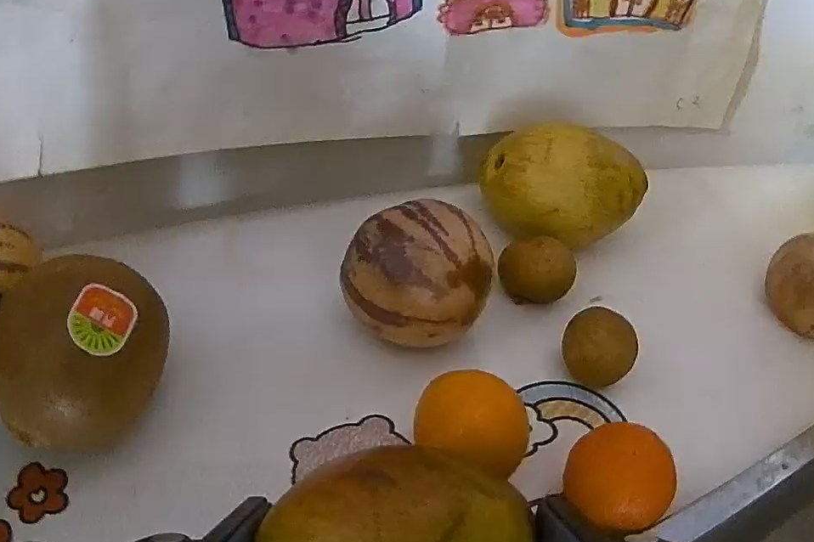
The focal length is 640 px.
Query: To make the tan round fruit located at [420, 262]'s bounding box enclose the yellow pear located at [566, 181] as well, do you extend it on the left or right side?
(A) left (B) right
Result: (B) right
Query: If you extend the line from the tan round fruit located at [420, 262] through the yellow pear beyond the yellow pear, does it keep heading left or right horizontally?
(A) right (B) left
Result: (A) right
